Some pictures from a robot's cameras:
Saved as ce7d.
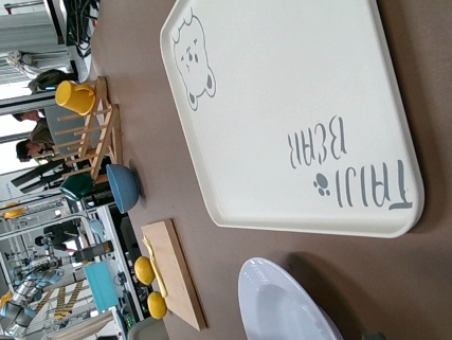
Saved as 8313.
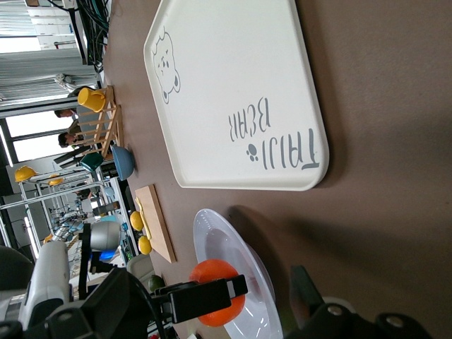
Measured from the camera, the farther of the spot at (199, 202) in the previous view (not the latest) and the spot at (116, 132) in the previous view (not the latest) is the spot at (116, 132) in the previous view (not the latest).
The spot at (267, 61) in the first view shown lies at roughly three hundred forty-nine millimetres from the camera.
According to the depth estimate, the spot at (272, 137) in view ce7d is three hundred seventy-six millimetres from the camera.
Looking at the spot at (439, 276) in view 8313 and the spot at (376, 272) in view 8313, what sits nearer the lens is the spot at (439, 276) in view 8313.
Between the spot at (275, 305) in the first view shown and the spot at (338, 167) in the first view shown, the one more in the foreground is the spot at (338, 167) in the first view shown.
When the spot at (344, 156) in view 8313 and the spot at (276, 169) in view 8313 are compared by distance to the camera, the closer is the spot at (344, 156) in view 8313.
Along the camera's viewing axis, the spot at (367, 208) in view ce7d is two hundred seventy-nine millimetres out.
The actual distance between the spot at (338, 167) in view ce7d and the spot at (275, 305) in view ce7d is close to two hundred seven millimetres.
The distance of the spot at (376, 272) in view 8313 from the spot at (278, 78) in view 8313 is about one hundred sixty-five millimetres.
